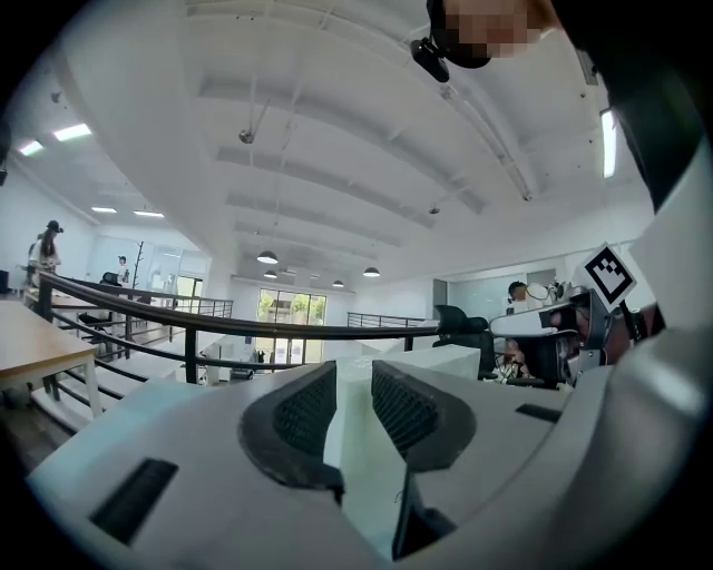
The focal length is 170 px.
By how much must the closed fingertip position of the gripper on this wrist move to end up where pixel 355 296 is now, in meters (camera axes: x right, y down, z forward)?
(0.133, 0.682, 7.775)

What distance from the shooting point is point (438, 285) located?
5.223 metres

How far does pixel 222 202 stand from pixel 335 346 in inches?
296.72

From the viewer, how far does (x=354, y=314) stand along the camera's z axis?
723.3cm

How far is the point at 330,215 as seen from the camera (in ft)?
15.207

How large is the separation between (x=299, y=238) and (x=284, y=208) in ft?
5.038

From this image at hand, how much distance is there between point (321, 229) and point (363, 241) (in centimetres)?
149.0

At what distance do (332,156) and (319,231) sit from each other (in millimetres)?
2817

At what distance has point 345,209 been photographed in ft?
14.206

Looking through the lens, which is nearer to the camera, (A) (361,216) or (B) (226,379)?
(A) (361,216)

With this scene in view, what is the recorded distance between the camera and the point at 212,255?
3.783m

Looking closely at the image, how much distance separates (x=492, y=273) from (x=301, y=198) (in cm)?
594.6

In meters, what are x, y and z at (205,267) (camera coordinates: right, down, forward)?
(-4.237, -0.386, 3.925)

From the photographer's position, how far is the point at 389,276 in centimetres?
635.7

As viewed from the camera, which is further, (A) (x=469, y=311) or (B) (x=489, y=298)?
(A) (x=469, y=311)

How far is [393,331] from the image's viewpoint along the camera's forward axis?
3.875 feet

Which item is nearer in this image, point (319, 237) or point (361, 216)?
point (361, 216)

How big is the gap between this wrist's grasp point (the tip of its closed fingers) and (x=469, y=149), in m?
3.416

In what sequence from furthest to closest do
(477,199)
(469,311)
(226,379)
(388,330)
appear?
(226,379) > (469,311) > (477,199) > (388,330)

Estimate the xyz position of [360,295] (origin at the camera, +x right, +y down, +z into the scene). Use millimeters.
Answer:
(347, 673, 7783)

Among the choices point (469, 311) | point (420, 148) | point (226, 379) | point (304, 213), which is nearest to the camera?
point (420, 148)

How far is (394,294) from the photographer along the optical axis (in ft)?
20.289

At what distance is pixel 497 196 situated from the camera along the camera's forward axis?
9.152 feet

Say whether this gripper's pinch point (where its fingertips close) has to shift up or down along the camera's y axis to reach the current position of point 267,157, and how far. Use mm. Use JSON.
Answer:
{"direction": "up", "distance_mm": 2442}

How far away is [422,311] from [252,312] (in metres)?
6.257

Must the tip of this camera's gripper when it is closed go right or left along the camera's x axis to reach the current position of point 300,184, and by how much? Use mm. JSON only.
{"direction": "left", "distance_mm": 1189}

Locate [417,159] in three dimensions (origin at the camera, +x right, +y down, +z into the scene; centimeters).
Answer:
(109.3, -207.0, 239.4)
